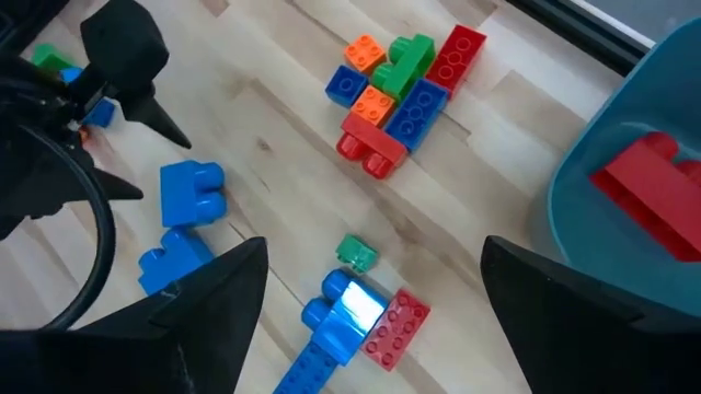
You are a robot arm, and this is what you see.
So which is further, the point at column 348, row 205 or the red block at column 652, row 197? The point at column 348, row 205.
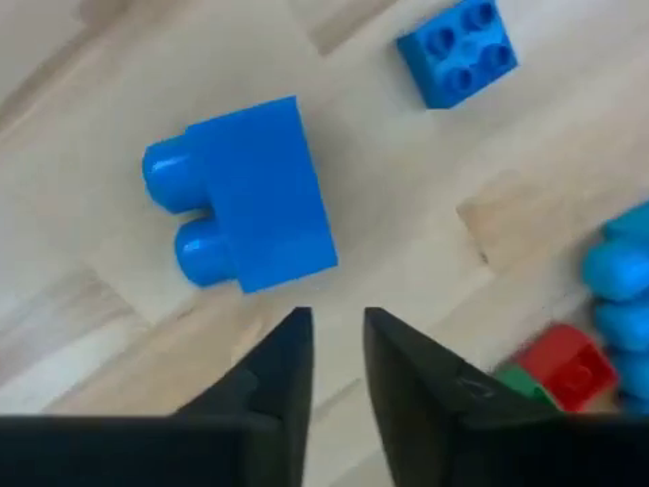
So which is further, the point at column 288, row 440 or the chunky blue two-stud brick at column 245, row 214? The chunky blue two-stud brick at column 245, row 214.
